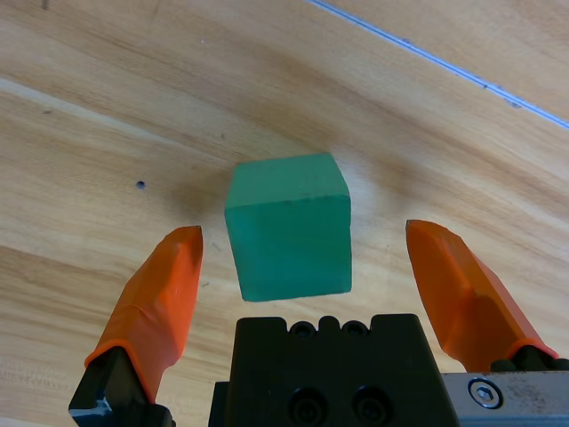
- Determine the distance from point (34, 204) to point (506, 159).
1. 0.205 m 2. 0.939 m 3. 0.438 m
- 1. 0.205 m
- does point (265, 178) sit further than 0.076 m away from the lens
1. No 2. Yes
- 2. Yes
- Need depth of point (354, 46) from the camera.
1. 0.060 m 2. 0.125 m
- 2. 0.125 m
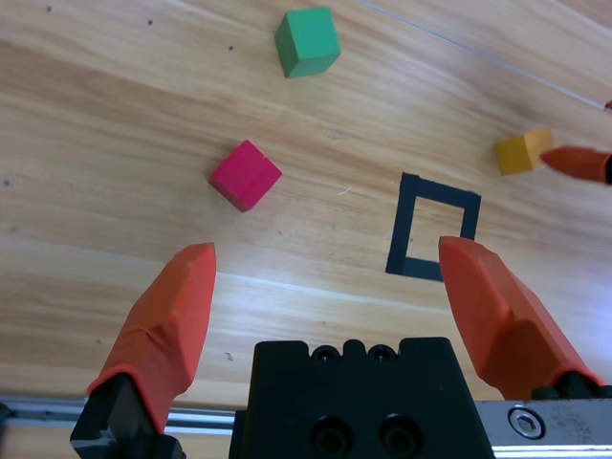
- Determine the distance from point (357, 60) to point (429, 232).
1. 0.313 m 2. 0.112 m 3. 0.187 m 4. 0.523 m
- 3. 0.187 m
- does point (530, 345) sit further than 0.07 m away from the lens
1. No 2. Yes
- 2. Yes
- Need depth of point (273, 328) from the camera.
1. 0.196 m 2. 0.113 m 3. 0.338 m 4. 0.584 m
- 3. 0.338 m
